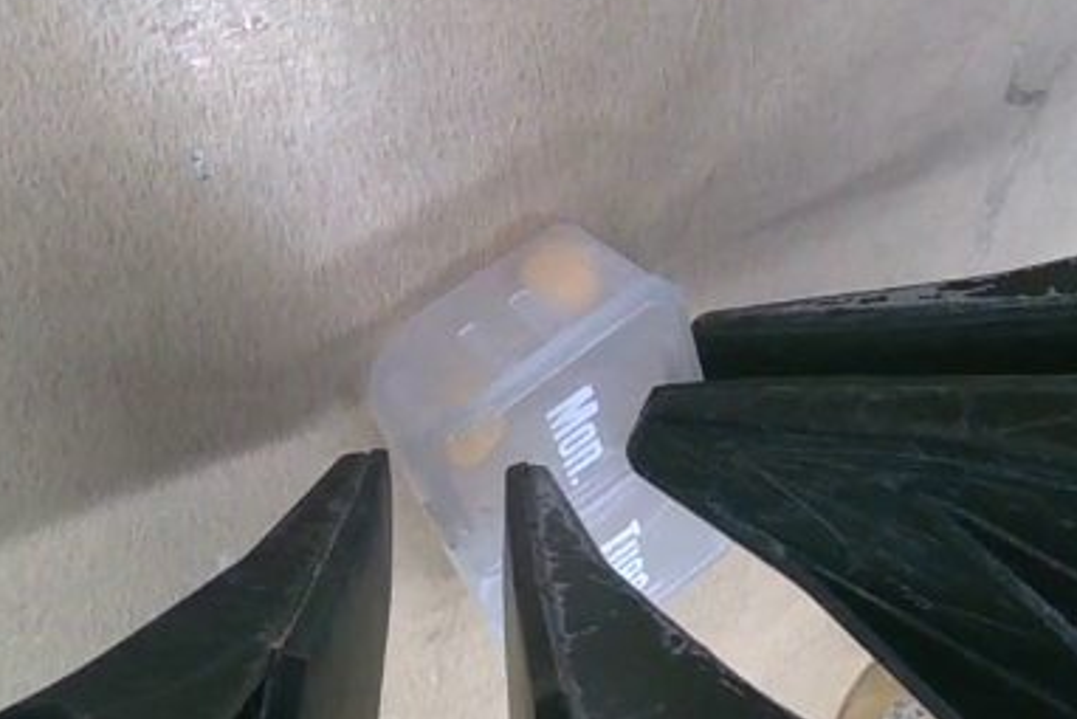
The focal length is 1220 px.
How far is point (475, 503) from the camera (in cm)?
15.6
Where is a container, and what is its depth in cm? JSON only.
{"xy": [520, 370], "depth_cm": 15.2}
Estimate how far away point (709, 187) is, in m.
0.18
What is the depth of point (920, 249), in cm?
21.7
